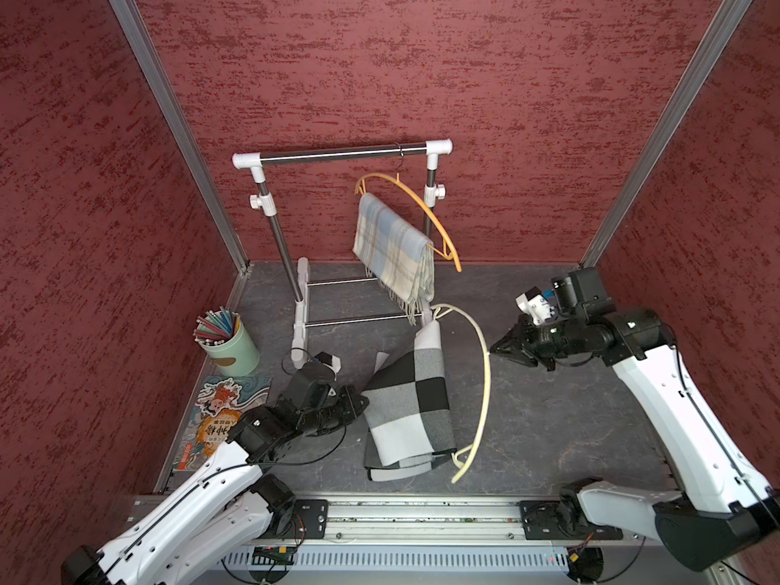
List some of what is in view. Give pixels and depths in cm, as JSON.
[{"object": "white and steel clothes rack", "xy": [296, 274], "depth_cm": 115.5}]
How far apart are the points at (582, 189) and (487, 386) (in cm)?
71.5
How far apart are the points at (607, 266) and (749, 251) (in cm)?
46.7
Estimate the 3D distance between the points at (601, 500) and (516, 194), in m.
0.787
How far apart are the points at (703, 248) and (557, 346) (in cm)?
51.9
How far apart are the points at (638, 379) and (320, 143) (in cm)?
85.9
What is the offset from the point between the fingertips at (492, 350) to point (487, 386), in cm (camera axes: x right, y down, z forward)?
-1.8, 6.2, -2.8
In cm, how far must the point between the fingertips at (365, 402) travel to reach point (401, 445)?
11.2
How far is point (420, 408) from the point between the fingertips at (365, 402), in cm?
11.8
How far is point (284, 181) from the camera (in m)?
1.034
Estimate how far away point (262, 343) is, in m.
1.030
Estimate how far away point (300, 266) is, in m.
1.189
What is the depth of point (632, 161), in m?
0.984
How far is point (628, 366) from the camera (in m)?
0.458
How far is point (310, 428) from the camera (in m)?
0.603
